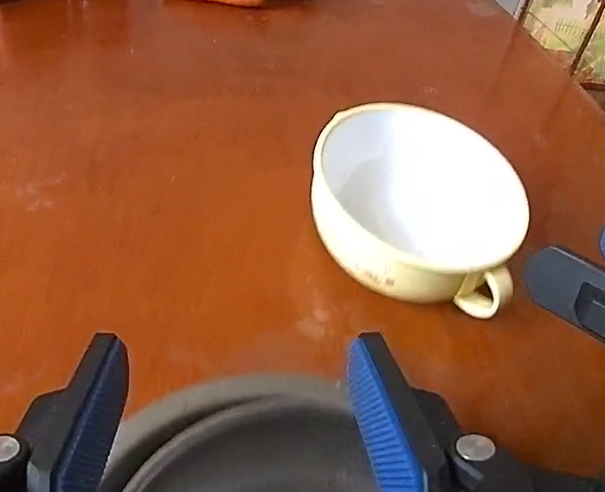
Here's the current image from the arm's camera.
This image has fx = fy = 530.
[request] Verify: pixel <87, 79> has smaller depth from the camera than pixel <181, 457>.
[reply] no
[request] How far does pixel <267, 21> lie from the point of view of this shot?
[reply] From where the picture was taken, pixel <267, 21> is about 42.0 cm away.
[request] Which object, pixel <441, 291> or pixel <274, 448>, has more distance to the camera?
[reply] Depth comparison of pixel <441, 291> and pixel <274, 448>: the farther is pixel <441, 291>.
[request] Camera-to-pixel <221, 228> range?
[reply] The z-distance from the camera to pixel <221, 228> is 27.4 cm.
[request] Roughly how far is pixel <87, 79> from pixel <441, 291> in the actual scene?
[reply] Pixel <87, 79> and pixel <441, 291> are 26.8 cm apart.
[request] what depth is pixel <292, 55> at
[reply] From the viewpoint of this photo, pixel <292, 55> is 39.1 cm away.
